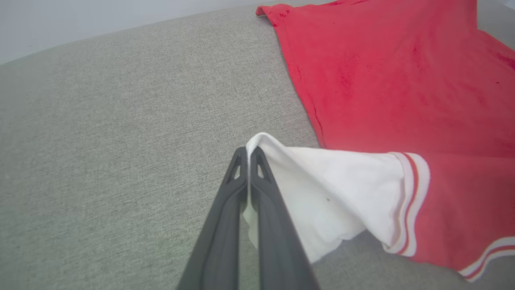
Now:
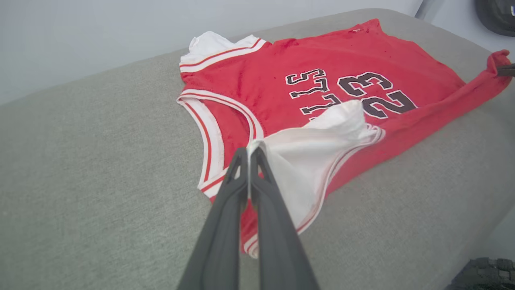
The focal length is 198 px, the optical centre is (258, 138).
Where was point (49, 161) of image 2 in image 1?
[60, 122]
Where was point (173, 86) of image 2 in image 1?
[204, 49]
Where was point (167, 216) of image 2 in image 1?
[190, 205]
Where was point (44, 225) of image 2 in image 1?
[47, 196]
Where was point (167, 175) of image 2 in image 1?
[193, 154]
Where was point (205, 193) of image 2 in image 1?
hidden
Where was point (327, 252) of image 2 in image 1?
[389, 279]
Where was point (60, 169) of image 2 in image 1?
[71, 133]
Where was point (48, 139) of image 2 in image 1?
[62, 97]
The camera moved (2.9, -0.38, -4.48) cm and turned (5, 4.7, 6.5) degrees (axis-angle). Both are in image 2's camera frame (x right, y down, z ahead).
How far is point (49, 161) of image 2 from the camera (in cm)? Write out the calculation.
Same point in image 1: (60, 122)
Lens distortion: too large to triangulate
Estimated depth ≈ 22.1 cm
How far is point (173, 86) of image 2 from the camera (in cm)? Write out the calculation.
Same point in image 1: (204, 49)
Lens distortion: small
With the camera's turn undone = (204, 49) rotated by (-5, -4.7, -6.5) degrees = (179, 74)
Shift in y = 74 - 86 = -12 px
Pixels from centre = 74 - 138 = -64 px
Depth = (focal length × move down - pixels from centre × move ahead) / shift = (198 × (-0.38) - (-64) × (-4.48)) / (-12) = (-75.24 - 286.72) / (-12) = -361.96 / (-12) = 30.2 cm
